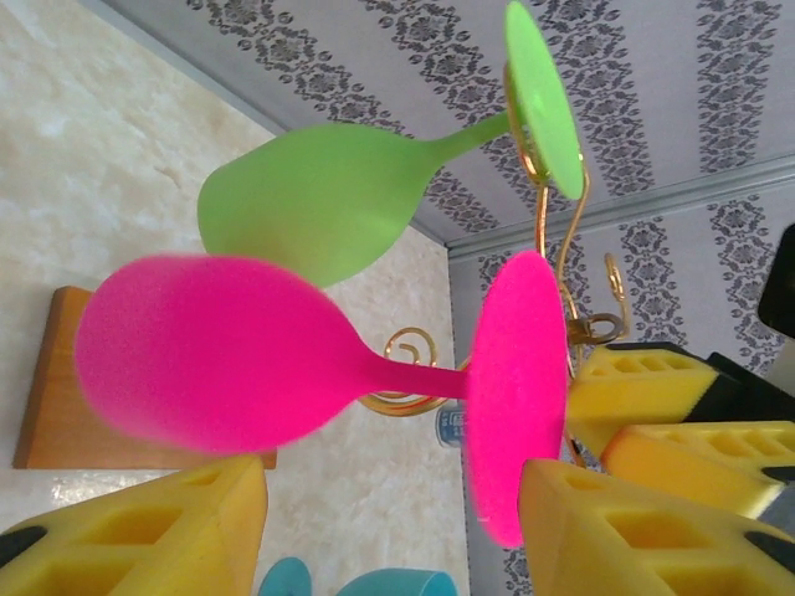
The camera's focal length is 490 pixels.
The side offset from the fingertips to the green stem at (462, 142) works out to 2.6 centimeters to the right.
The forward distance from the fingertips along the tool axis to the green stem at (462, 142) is 12.3 centimeters.
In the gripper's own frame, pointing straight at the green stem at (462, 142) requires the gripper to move up.
